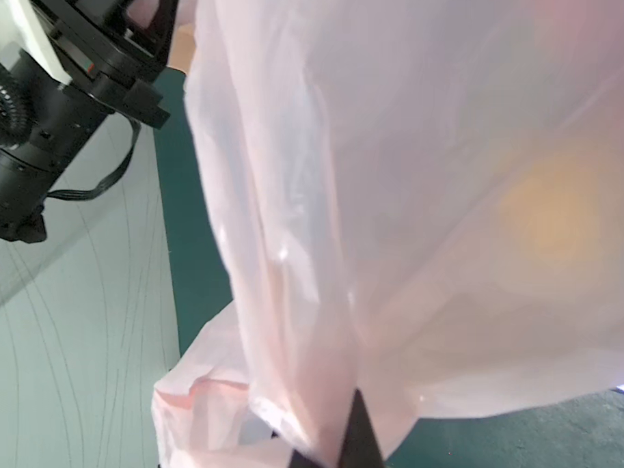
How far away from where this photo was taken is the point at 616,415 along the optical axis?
302 mm

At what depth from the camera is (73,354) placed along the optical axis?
705 millimetres

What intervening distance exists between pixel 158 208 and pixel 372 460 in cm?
75.0

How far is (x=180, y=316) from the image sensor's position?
78.4 centimetres

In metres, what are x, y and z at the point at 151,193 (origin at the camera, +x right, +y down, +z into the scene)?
(-0.262, -0.068, 0.768)

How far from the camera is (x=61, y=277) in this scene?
0.69 metres

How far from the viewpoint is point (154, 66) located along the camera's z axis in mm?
284

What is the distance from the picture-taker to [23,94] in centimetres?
26.5

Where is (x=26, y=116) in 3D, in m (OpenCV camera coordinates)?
(-0.165, -0.065, 0.267)

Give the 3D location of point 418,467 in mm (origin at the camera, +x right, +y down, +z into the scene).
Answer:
(97, 192, 448)

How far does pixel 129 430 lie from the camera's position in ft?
2.49

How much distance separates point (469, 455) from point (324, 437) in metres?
0.37

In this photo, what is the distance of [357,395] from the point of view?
3.68 inches

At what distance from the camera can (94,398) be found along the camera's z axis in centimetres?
72.5
